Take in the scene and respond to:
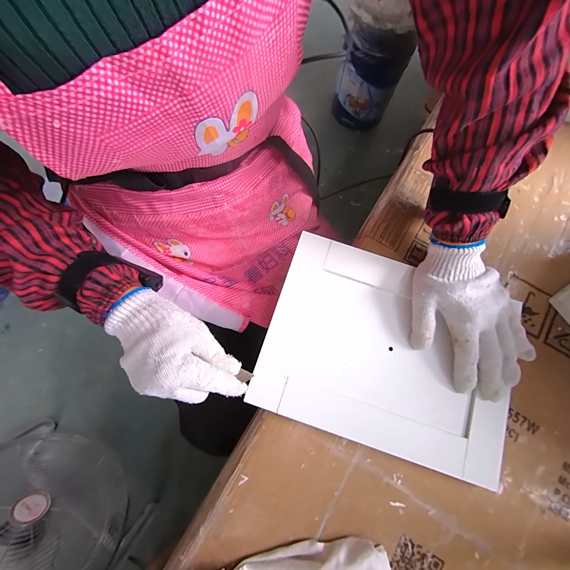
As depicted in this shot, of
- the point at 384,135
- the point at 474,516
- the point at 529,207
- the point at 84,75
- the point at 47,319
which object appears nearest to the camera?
the point at 84,75

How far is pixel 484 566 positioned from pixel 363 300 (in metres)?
0.30

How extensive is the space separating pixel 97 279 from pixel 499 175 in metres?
0.38

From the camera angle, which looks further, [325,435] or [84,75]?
[325,435]

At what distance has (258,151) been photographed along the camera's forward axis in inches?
12.73

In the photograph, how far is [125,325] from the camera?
0.804ft

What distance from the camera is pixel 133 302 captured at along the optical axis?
0.25 m

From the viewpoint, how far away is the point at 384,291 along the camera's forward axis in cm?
32.2

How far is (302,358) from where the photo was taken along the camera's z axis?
0.984 feet

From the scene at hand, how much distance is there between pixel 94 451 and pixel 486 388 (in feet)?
3.93

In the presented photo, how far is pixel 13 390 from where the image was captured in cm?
101.7

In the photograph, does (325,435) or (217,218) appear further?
(217,218)

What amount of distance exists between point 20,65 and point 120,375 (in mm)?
1177

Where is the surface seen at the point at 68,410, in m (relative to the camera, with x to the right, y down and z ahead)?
(-0.826, 0.479, 0.977)

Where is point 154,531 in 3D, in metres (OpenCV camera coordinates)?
(-0.426, 0.808, 0.840)

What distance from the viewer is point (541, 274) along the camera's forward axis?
33.4 cm

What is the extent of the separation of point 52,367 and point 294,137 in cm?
128.1

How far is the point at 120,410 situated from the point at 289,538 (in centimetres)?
100.1

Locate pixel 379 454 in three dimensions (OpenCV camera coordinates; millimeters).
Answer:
(105, 188, 285)

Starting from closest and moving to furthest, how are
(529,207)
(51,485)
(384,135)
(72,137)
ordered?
(72,137) < (529,207) < (51,485) < (384,135)

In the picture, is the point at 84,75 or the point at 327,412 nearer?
the point at 84,75

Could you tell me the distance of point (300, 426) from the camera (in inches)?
11.44

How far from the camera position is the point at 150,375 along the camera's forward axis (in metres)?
0.23
